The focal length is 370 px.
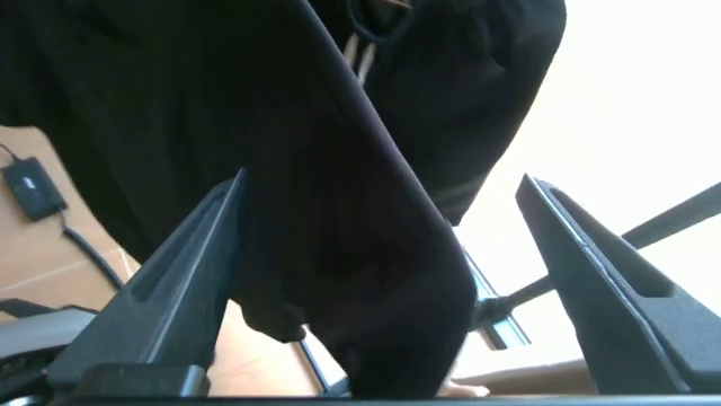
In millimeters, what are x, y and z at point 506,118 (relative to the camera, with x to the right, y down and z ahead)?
(222, -127, 546)

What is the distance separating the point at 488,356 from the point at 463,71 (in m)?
0.988

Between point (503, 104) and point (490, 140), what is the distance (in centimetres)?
5.6

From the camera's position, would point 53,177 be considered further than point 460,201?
Yes

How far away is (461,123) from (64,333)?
93.9 cm

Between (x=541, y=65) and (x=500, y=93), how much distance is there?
6.3cm

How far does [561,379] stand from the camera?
843mm

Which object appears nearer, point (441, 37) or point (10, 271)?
point (441, 37)

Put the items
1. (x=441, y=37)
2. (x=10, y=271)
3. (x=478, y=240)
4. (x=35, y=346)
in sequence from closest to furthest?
(x=441, y=37)
(x=35, y=346)
(x=10, y=271)
(x=478, y=240)

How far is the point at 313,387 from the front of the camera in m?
1.085

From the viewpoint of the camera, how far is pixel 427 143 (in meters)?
0.547

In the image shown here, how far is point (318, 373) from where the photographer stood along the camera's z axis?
1106 mm

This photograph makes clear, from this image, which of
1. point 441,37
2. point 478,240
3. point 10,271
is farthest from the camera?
point 478,240

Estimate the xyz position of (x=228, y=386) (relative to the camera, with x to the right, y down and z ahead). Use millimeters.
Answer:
(-378, 526, 1032)

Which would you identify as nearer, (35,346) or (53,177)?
(35,346)

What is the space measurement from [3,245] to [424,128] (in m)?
1.341

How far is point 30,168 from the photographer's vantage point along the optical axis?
4.018ft

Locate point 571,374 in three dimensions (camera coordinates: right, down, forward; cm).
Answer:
(48.1, 39.0, 81.3)

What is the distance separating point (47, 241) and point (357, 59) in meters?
1.248

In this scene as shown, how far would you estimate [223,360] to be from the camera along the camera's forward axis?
1060mm

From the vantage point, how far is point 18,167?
1.219 m

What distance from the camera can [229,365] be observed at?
3.473 feet

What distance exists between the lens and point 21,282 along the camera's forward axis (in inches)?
41.66
